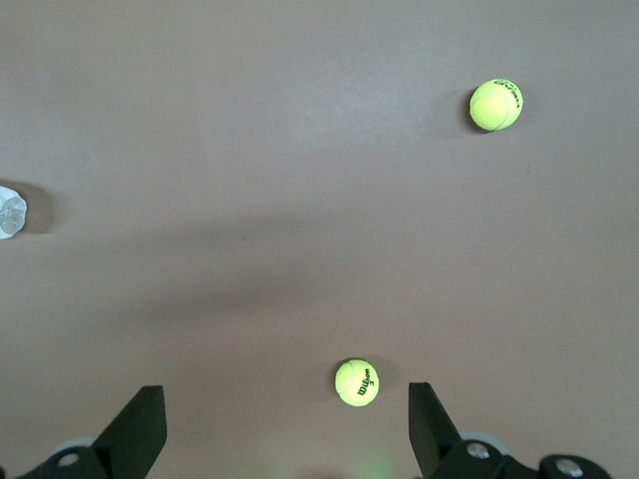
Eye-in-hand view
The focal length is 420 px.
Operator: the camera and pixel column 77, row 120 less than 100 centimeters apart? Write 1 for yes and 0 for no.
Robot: 1
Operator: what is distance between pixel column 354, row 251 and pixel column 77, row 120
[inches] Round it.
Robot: 18
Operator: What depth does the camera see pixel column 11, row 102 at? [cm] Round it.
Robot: 59
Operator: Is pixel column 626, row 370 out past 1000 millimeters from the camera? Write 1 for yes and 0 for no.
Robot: 0
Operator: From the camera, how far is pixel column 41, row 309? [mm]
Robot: 653
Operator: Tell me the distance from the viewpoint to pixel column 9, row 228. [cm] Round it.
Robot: 57
